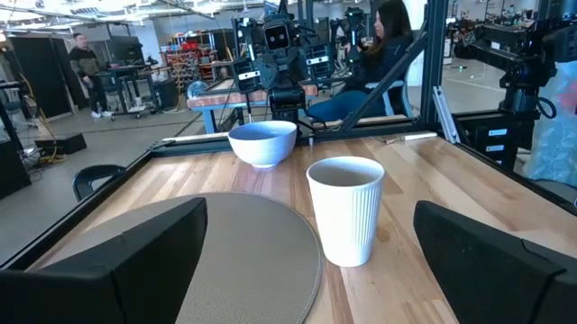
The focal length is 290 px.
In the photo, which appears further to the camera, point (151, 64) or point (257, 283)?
point (151, 64)

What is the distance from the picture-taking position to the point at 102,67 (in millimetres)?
4268

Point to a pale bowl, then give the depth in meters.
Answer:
(262, 145), 0.590 meters

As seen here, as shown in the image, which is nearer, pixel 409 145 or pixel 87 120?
pixel 409 145

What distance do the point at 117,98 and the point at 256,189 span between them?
4927 mm

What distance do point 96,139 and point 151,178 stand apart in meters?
4.539

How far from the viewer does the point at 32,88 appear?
3.662 metres

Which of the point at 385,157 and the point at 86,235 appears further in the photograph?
the point at 385,157

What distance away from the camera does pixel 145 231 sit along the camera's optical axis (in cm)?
7.6

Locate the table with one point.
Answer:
(415, 216)

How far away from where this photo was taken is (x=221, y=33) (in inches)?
163.23

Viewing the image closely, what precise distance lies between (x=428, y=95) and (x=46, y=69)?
15.855ft

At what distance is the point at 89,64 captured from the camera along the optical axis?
4134 mm

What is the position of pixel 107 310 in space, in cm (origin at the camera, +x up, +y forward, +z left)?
(-2.8, 5.6, 3.5)

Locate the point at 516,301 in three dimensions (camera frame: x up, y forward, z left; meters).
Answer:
(-0.031, 0.066, -0.052)

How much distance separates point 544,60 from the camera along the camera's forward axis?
0.693 metres

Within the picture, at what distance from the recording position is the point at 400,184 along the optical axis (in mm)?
516

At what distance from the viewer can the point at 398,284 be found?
0.305m

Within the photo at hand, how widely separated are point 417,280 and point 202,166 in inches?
20.90
